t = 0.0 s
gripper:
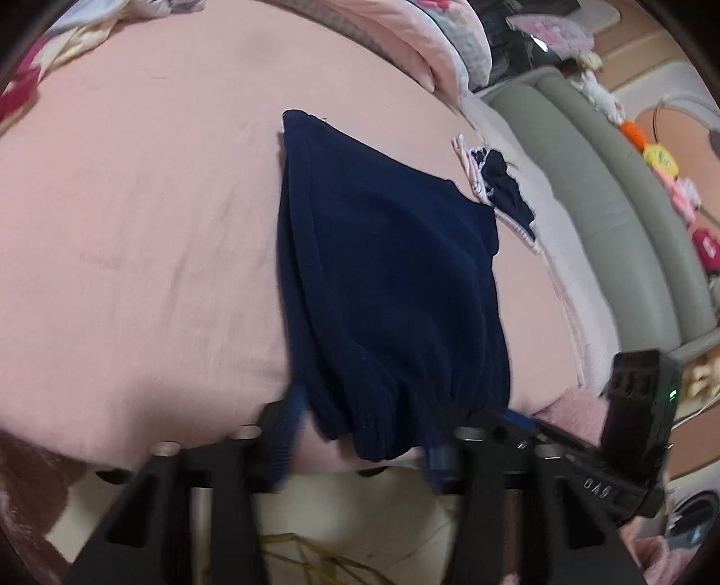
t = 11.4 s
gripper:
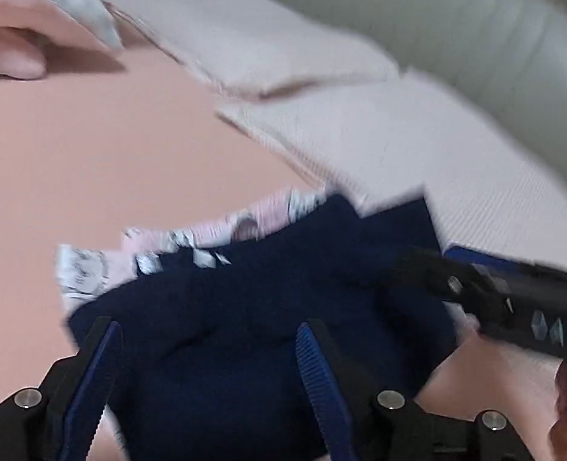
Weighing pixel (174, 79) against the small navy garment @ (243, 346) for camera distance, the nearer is the small navy garment @ (243, 346).
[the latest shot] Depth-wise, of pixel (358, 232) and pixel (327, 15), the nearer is pixel (358, 232).
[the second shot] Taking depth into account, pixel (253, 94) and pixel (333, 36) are 31 cm apart.
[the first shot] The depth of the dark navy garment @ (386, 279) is 15 cm.
